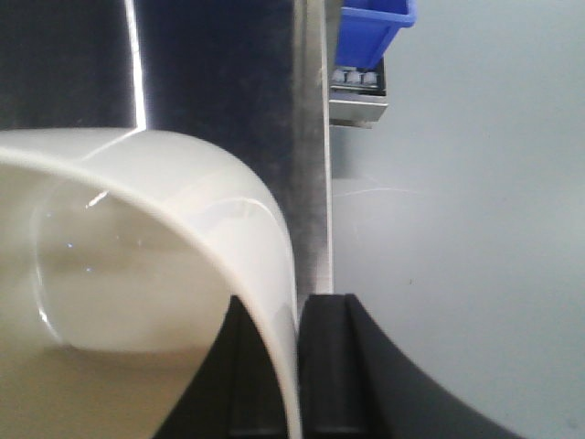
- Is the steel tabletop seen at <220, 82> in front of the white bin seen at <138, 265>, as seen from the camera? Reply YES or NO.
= NO.
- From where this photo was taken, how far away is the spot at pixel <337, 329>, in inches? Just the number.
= 3.9
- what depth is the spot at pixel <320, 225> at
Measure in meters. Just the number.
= 0.283
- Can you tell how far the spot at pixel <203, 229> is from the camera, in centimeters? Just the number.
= 8.6
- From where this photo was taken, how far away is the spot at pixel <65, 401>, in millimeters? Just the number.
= 153
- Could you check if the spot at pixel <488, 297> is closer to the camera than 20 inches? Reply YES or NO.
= NO.
